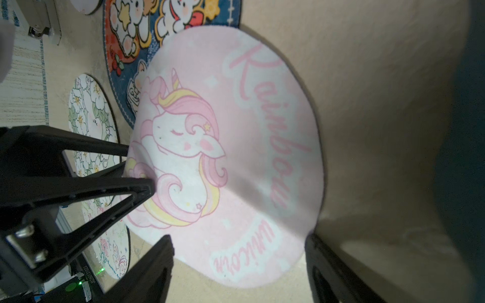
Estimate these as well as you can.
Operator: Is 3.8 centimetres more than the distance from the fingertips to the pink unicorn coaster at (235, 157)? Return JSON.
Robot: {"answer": false}
